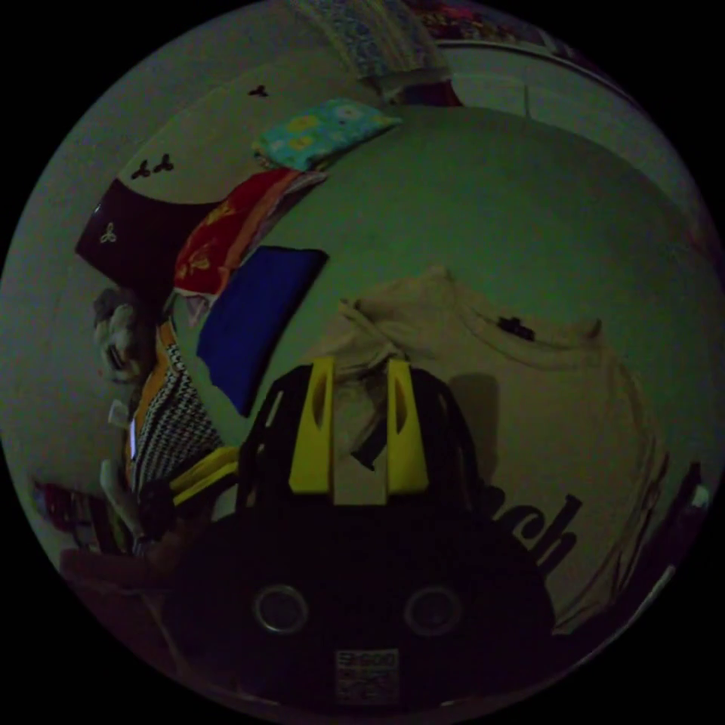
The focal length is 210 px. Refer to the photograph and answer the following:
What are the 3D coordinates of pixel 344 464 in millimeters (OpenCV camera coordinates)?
(-28, 146, 310)

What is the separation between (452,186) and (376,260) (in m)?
0.306

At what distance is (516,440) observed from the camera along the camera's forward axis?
22.5 centimetres

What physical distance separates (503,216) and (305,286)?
0.447 m

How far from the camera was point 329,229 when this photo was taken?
49.0 centimetres

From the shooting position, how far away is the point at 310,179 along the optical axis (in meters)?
0.599

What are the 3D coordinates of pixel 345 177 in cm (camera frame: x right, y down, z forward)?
(-6.2, -67.4, 57.2)

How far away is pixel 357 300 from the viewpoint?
1.130ft

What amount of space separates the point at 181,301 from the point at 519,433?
4.002 ft

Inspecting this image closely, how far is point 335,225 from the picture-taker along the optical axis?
487 millimetres

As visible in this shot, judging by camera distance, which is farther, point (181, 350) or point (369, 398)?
point (181, 350)

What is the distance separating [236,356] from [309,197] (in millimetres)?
619

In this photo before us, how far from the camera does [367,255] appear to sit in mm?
407

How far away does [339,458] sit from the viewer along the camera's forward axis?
1.031 ft

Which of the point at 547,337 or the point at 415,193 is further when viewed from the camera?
the point at 415,193

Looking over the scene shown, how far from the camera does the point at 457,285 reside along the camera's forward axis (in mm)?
312

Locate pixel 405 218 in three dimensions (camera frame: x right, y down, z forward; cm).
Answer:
(9.5, -33.8, 40.4)

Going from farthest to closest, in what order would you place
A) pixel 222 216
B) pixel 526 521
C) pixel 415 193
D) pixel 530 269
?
pixel 222 216, pixel 415 193, pixel 530 269, pixel 526 521

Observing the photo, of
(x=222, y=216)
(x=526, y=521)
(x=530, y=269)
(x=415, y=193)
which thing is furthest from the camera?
(x=222, y=216)

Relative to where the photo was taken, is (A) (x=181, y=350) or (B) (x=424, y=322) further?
(A) (x=181, y=350)

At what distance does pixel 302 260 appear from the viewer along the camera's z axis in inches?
16.61

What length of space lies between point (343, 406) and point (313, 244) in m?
0.431

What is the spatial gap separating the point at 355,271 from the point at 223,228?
2.002 feet
